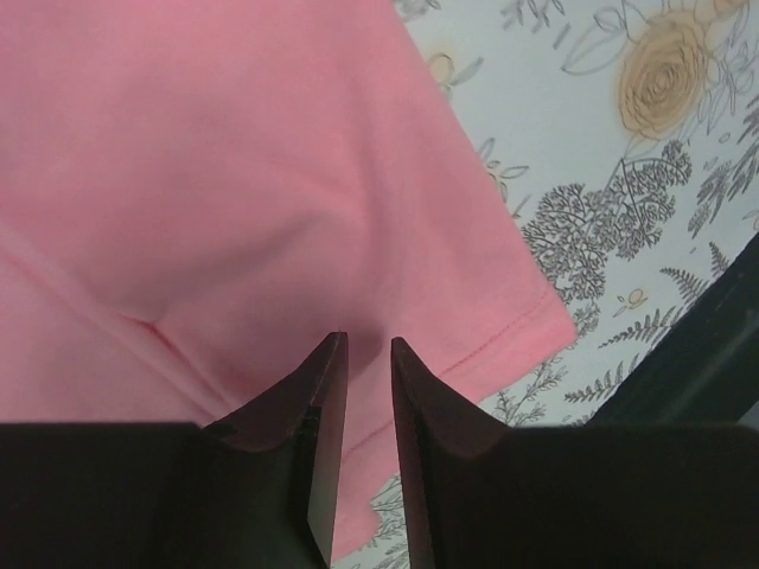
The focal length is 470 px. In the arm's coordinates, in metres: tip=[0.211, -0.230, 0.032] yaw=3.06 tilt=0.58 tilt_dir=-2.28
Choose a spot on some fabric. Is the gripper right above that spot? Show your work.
Fabric: at (241, 180)
Going straight down, the gripper lands at: (354, 329)
Error right in the picture ~ -0.031 m
Error up in the picture ~ 0.053 m
Picture right, in the arm's axes = (cos(yaw), sin(yaw)) = (cos(3.06), sin(3.06)) = (-0.997, 0.082)
Picture up, in the arm's axes = (-sin(yaw), cos(yaw)) = (-0.082, -0.997)
Move = error right * picture right + error up * picture up = -0.031 * (-0.997, 0.082) + 0.053 * (-0.082, -0.997) = (0.027, -0.055) m
New position = tip + move = (0.211, -0.230) + (0.027, -0.055) = (0.238, -0.285) m
Length of the move = sqrt(0.027**2 + (-0.055)**2) = 0.061 m
Lined up (within 0.02 m)? 0.061 >= 0.02, so no
